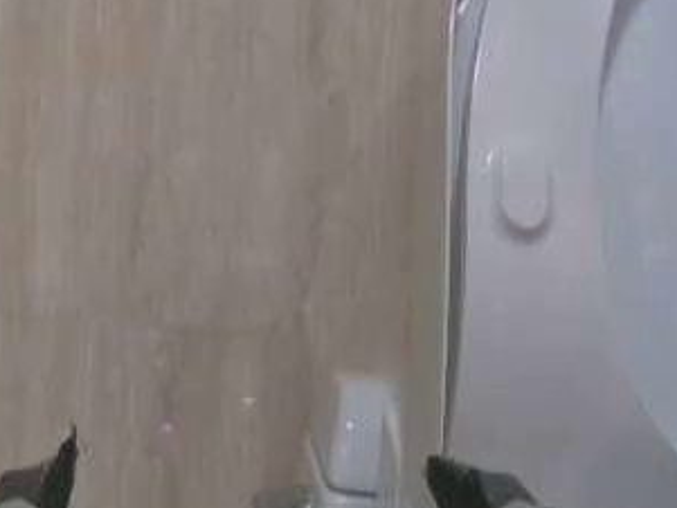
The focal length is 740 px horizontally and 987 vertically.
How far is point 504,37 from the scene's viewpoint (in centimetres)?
46.5

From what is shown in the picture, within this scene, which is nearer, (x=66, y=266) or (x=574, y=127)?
(x=574, y=127)

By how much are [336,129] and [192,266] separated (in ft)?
0.599

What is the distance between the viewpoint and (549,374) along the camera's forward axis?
1.430 ft

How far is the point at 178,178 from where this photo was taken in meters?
0.730

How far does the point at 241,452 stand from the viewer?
0.739 meters

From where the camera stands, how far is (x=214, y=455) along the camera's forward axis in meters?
0.733

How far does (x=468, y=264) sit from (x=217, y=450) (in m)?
0.384

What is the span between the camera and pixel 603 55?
1.519 ft

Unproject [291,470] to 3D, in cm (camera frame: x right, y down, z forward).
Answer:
(-5.1, 16.6, 74.8)

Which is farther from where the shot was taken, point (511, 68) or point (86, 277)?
point (86, 277)

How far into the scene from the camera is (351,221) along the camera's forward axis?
76.4 cm

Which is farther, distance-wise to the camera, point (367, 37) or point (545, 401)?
point (367, 37)

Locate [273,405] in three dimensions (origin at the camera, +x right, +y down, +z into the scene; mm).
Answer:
(-70, 116, 747)

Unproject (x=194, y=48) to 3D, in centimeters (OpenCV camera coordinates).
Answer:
(-15.0, -15.9, 73.5)

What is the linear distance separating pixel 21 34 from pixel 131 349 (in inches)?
10.40

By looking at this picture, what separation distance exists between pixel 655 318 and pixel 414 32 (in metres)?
0.369

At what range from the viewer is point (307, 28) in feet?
2.483

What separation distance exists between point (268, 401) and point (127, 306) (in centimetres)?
16.2

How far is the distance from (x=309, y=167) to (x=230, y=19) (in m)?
0.141

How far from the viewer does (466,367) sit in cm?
43.6
